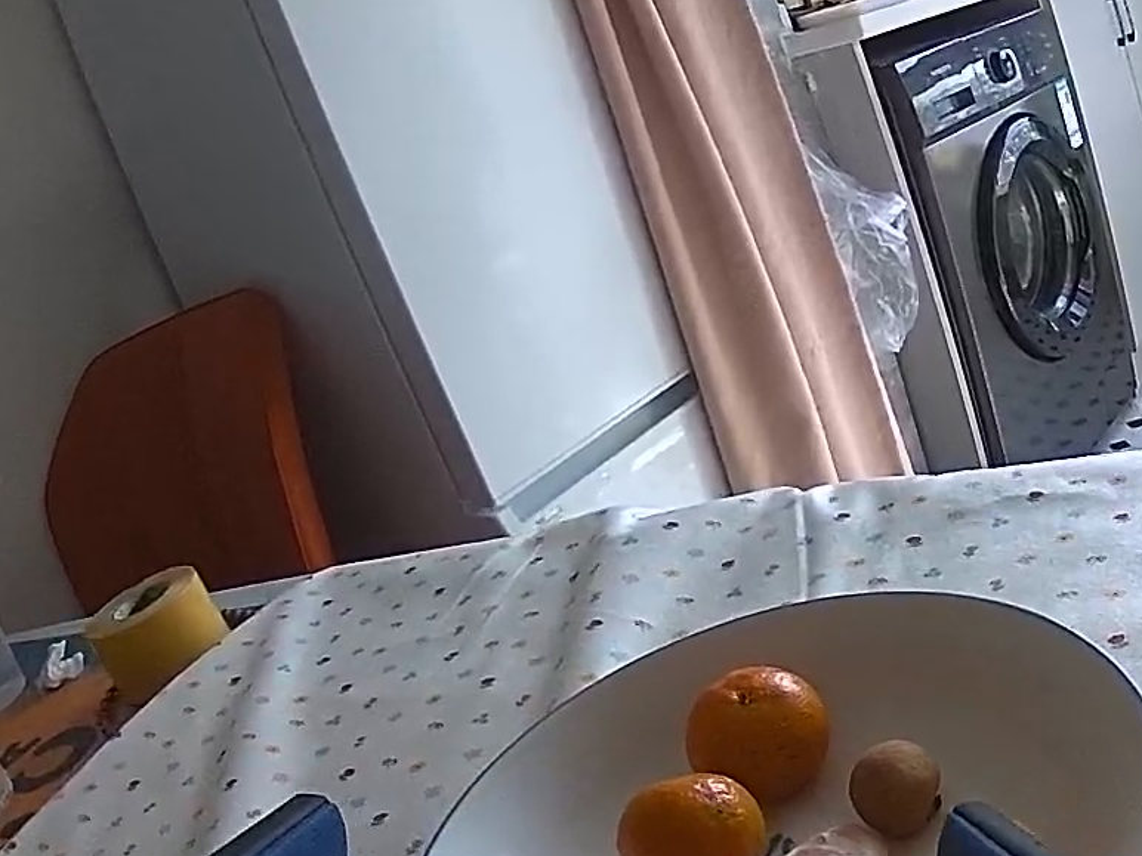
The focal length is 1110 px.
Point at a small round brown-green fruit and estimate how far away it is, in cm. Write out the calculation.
Pixel: (895, 784)
Edge pixels: (894, 739), (894, 837)
Span in pixels = 837 - 739 = 98 px
Actual span ~ 2.7 cm
Distance from the camera = focal length * actual span / span in pixels = 1110 * 2.7 / 98 = 30.6 cm
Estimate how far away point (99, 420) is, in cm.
126.3
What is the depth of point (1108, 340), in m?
1.917
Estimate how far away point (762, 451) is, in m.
1.313
